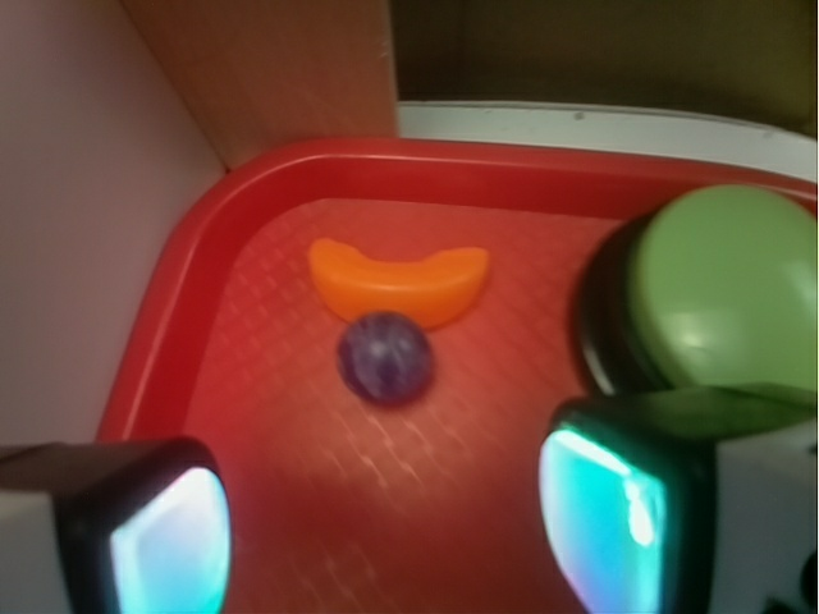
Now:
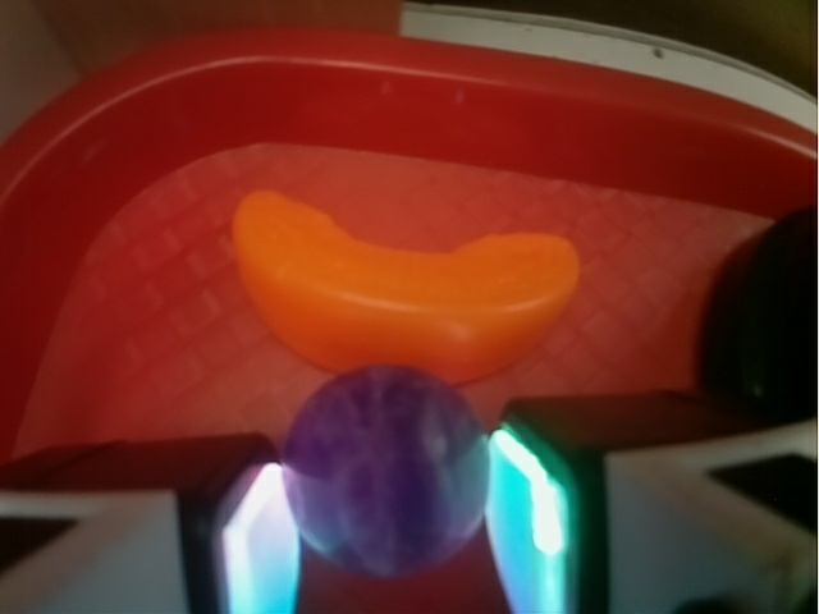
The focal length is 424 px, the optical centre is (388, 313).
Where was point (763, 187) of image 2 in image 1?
[624, 203]
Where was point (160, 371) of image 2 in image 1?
[276, 318]
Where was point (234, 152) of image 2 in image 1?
[310, 204]
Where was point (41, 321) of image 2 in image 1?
[215, 295]
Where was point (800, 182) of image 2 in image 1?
[650, 197]
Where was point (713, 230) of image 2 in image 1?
[591, 232]
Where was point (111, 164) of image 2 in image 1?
[248, 214]
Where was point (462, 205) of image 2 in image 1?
[435, 227]
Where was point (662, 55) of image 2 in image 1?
[582, 117]
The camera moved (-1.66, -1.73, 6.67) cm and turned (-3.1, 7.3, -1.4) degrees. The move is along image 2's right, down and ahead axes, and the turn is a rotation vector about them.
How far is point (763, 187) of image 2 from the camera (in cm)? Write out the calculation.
Same point in image 1: (624, 203)
Lens distortion: too large to triangulate
Depth ≈ 8.3 cm
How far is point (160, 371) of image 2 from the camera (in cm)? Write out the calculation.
Same point in image 1: (276, 318)
Lens distortion: small
Corrected for the turn = (276, 318) rotated by (3.1, -7.3, 1.4) degrees = (216, 291)
Disparity in y = 291 - 371 = -80 px
Pixels from centre = 291 - 313 = -22 px
Depth = (focal length * move down - pixels from centre * move ahead) / disparity = (424 * (-1.73) - (-22) * 6.67) / (-80) = (-733.52 - (-146.74)) / (-80) = -586.78 / (-80) = 7.3 cm
